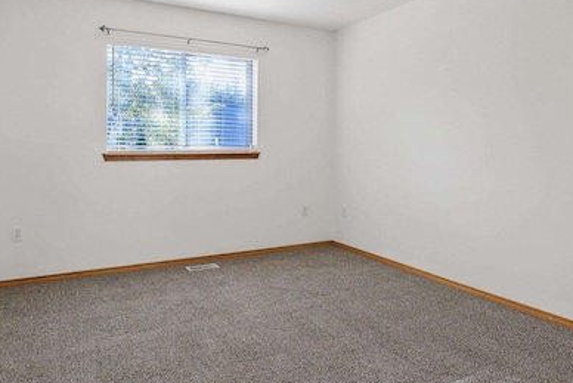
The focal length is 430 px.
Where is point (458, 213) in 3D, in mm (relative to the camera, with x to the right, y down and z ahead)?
(1388, 165, 3600)

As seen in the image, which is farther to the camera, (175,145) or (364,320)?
(175,145)

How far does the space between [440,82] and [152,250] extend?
297 centimetres

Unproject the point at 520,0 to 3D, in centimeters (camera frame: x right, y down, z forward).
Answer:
(165, -135, 301)

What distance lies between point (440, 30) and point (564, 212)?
5.66 feet

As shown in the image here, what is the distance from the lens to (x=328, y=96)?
4.86 m

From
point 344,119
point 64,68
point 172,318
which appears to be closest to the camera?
point 172,318

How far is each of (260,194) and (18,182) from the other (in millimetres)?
2239

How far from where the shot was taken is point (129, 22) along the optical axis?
3.63m

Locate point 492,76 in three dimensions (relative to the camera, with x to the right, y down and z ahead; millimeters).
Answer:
(1546, -880, 3260)

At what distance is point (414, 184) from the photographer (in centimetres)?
398

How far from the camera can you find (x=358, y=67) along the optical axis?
4532 mm

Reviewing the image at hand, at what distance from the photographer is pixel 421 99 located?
12.6 feet

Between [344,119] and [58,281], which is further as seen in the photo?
[344,119]

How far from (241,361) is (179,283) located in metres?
1.39

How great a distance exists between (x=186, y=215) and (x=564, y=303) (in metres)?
3.02

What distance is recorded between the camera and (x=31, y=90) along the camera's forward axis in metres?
3.30

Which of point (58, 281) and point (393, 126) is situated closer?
point (58, 281)

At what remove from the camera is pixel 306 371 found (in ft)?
7.31

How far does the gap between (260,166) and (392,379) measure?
2690mm

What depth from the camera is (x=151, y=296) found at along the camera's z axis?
321 cm

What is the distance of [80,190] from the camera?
357cm

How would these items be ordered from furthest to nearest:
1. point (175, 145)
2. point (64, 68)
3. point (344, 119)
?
point (344, 119) > point (175, 145) > point (64, 68)
